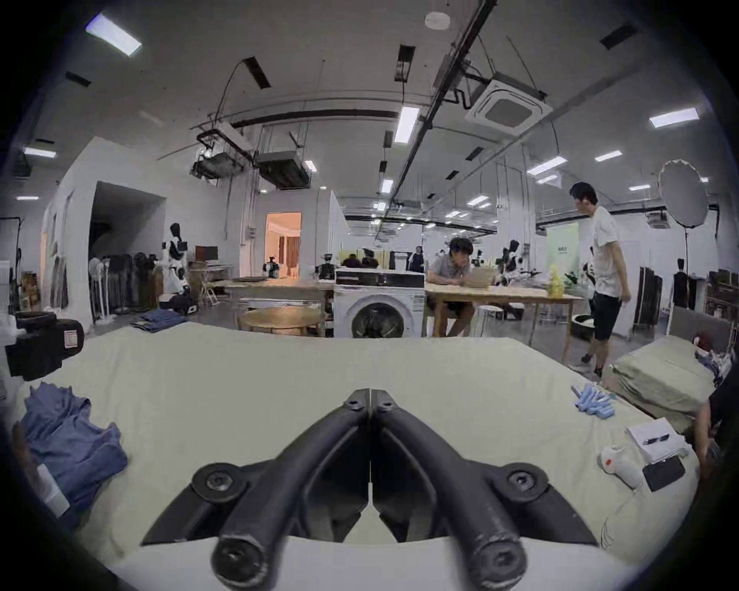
what is distance of point (312, 149) to the camera
approx. 6.6 m

what is distance of point (371, 205) to the camera
approx. 8.3 m

what is distance of point (255, 285) to the camera
approx. 1.4 m

what is distance of point (220, 232) to the camera
approx. 5.1 m

what is distance of point (203, 189) to the camera
approx. 4.2 m

